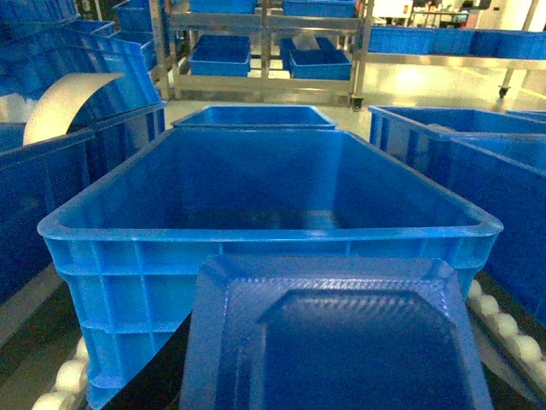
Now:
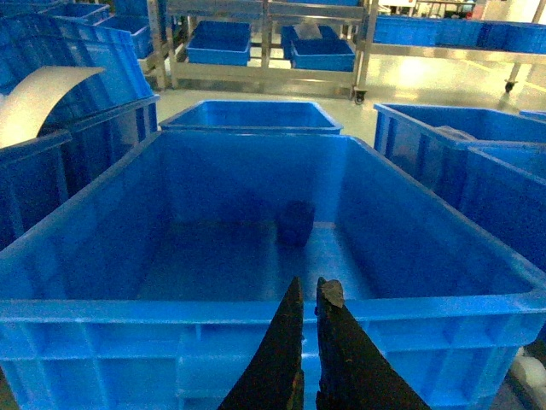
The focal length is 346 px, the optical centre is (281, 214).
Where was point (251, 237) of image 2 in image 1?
[255, 223]
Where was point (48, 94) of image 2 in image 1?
[75, 96]
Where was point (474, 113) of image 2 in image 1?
[463, 113]
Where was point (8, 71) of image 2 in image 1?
[37, 78]
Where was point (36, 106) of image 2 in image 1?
[65, 106]
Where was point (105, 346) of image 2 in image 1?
[150, 266]
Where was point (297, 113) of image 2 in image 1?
[296, 115]
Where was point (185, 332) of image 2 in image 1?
[211, 254]
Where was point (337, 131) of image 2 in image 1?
[332, 127]
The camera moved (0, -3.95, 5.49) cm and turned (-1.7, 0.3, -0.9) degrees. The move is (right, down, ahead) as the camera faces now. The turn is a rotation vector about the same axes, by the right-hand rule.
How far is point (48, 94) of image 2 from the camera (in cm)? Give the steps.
Match in image 1: (75, 96)
Lens distortion: small
With the camera's turn undone = (75, 96) rotated by (1.7, -0.3, 0.9) degrees = (72, 81)
Parallax in x = 72 - 48 = 24 px
Pixels from centre = 72 - 281 = -209 px
Depth = (focal length * move right - pixels from centre * move ahead) / parallax = (346 * 0 - (-209) * 5.49) / 24 = (0 - (-1147.41)) / 24 = 1147.41 / 24 = 47.8 cm
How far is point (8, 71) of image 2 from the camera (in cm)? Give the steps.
Match in image 1: (37, 78)
Lens distortion: small
With the camera's turn undone = (37, 78) rotated by (1.7, -0.3, 0.9) degrees = (34, 62)
Parallax in x = 34 - 8 = 26 px
Pixels from centre = 34 - 281 = -247 px
Depth = (focal length * move right - pixels from centre * move ahead) / parallax = (346 * 0 - (-247) * 5.49) / 26 = (0 - (-1356.03)) / 26 = 1356.03 / 26 = 52.2 cm
